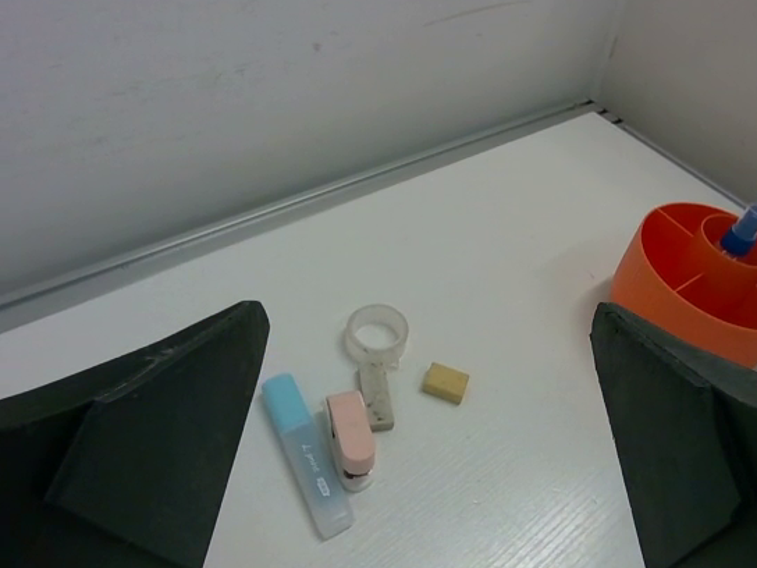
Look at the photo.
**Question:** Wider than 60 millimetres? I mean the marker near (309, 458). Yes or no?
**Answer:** no

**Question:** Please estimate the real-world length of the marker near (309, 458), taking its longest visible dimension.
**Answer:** 116 millimetres

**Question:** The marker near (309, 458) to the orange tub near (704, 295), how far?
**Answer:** 329 millimetres

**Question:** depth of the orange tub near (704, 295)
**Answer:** 441 millimetres

